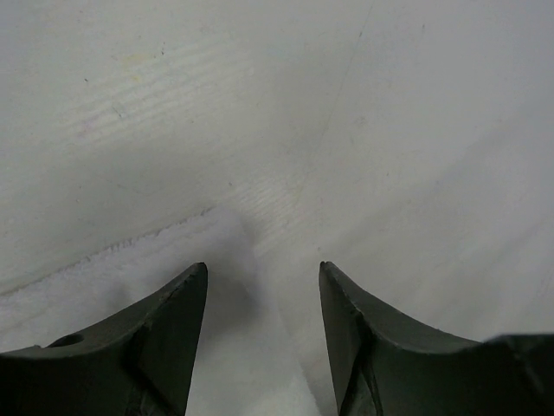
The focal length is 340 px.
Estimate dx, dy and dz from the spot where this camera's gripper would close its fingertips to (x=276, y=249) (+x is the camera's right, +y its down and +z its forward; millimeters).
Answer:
(5, -3, 45)

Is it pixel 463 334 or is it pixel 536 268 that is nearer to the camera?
pixel 463 334

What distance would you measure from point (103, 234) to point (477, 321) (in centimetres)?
28.4

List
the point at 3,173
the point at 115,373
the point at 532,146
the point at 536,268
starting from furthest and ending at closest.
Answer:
the point at 536,268
the point at 532,146
the point at 3,173
the point at 115,373

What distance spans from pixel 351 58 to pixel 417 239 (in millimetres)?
128

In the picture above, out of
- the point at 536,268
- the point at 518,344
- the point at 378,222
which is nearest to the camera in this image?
the point at 518,344

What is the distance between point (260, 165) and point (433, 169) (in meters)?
0.126

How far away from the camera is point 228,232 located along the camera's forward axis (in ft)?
0.594

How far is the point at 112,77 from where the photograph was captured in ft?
0.488

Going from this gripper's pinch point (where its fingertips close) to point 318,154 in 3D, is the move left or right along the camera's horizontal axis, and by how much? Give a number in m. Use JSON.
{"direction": "right", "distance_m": 0.029}

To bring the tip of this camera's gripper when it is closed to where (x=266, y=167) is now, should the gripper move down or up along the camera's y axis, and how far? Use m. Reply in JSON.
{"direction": "up", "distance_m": 0.048}

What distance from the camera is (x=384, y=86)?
0.206 metres

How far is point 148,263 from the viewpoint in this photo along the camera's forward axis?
0.548ft

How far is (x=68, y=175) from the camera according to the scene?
14.8cm

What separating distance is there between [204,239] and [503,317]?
0.270 m

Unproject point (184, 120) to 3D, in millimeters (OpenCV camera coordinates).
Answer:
(-48, -44, 164)

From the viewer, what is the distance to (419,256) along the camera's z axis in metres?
0.239

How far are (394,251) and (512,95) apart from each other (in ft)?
0.500

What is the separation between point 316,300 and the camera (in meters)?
0.210

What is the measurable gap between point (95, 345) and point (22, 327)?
0.390 ft

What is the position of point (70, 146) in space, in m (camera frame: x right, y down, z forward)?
(-0.093, -0.028, 0.146)

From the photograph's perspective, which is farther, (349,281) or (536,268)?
(536,268)

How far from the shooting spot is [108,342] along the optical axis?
0.068 metres

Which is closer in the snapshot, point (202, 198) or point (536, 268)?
point (202, 198)

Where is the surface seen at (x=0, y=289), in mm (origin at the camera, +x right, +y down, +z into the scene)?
(-122, 34, 144)

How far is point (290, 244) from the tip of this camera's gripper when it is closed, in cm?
5.0

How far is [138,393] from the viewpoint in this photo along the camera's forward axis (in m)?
0.073
